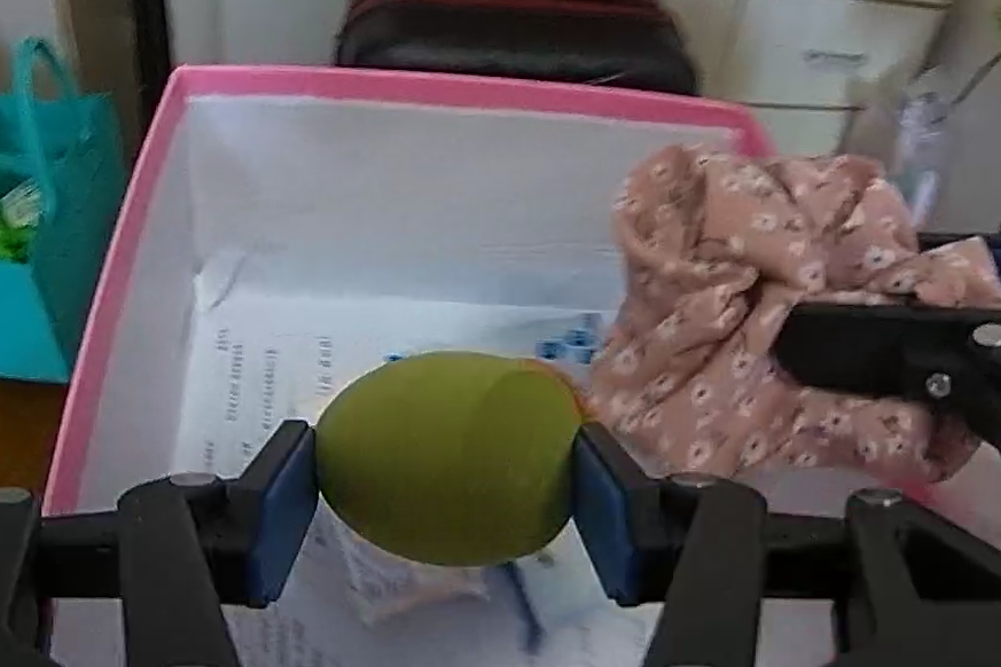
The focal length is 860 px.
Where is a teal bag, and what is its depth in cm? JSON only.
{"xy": [1, 318], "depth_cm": 77.4}
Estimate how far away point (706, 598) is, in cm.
7.6
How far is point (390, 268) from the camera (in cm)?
33.4
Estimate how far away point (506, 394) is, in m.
0.129
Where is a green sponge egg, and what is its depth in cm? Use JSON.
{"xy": [440, 453], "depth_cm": 12.6}
